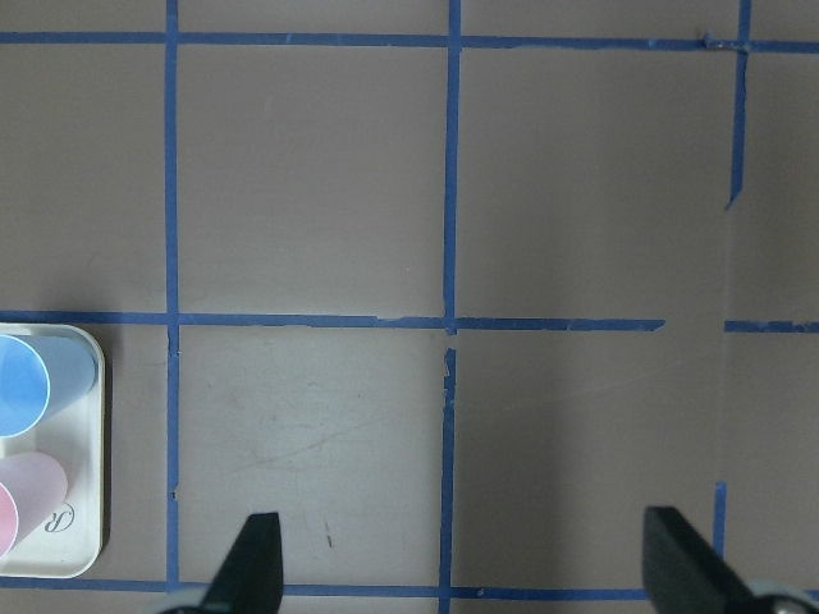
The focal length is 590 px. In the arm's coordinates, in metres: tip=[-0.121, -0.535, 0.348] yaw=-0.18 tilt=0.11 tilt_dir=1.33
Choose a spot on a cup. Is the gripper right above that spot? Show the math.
Cup: pixel (46, 371)
Going straight down, the gripper lands at: (429, 373)
Error right in the picture ≈ -0.279 m
Error up in the picture ≈ 0.017 m
Picture right, in the arm's axes = (cos(yaw), sin(yaw)) = (cos(-0.18), sin(-0.18)) = (0.984, -0.179)
Picture up, in the arm's axes = (-sin(yaw), cos(yaw)) = (0.179, 0.984)
Move = error right · picture right + error up · picture up = -0.279 · (0.984, -0.179) + 0.017 · (0.179, 0.984) = (-0.271, 0.067) m
Goal = tip + move = (-0.121, -0.535) + (-0.271, 0.067) = (-0.392, -0.468) m
Length of the move = √((-0.271)² + 0.067²) = 0.279 m
Lined up (within 0.02 m)? 0.279 ≥ 0.02, so no
